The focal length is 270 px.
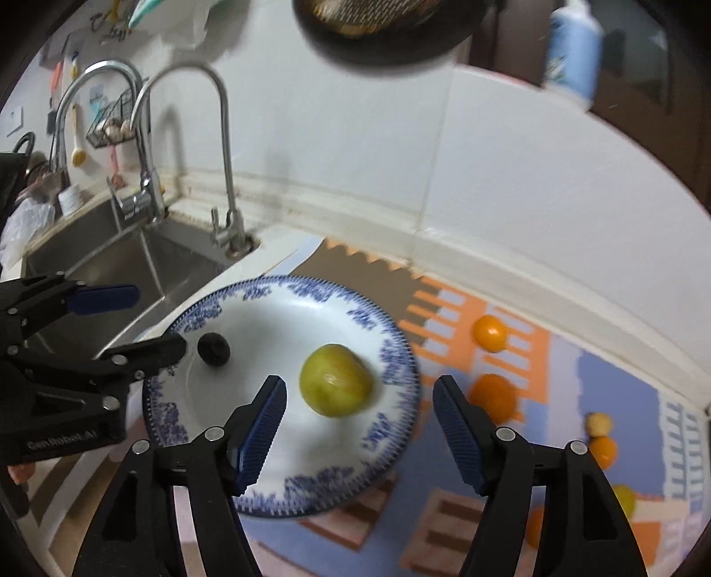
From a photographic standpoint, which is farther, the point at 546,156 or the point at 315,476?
the point at 546,156

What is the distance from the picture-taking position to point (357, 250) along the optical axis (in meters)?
0.331

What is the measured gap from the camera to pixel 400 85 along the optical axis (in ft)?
0.719

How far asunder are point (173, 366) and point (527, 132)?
38.7 cm

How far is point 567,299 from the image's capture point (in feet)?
0.845

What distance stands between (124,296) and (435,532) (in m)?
0.257

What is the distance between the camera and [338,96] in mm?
253

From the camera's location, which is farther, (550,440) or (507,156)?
(507,156)

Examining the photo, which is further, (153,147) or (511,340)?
(153,147)

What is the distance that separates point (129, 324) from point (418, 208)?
2.046ft

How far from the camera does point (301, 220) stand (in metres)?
0.372

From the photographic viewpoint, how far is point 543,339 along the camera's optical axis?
25.5 centimetres

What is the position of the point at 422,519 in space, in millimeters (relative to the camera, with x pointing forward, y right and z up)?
(131, 40, -136)

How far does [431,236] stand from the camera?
310mm

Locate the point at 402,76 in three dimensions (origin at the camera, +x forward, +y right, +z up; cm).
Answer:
(21.1, 4.5, 24.2)

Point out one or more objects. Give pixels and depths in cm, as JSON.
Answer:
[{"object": "plate", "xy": [391, 355], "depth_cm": 21.6}]

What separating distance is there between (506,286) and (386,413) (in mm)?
215

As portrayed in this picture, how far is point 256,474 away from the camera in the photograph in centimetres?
7.0
